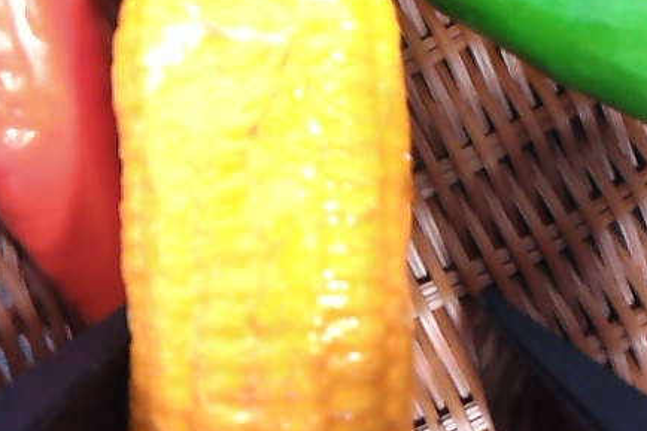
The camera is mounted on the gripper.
depth of the corn at pixel (x=266, y=224)
Roughly is fine. Answer in a sentence. -> The picture puts the corn at pixel (x=266, y=224) at a depth of 92 mm.
Sideways adjustment for the corn at pixel (x=266, y=224)? Roughly is fine. Answer in a sentence. -> Relative to the jaws, the side-to-side position of the corn at pixel (x=266, y=224) is 8 mm to the left.
